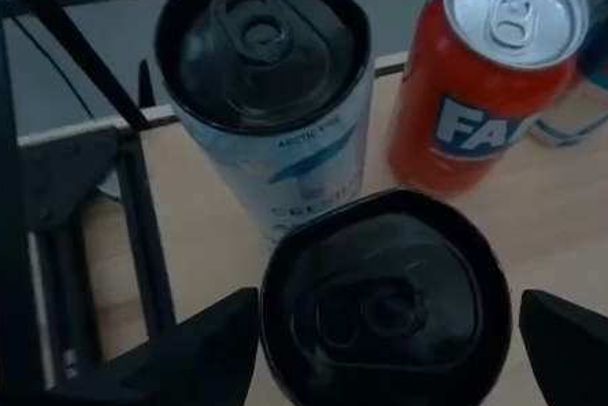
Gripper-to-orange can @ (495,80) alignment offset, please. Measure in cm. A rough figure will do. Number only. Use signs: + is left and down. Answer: [-4, -5]
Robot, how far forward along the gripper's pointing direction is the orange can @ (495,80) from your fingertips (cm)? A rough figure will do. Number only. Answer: 7
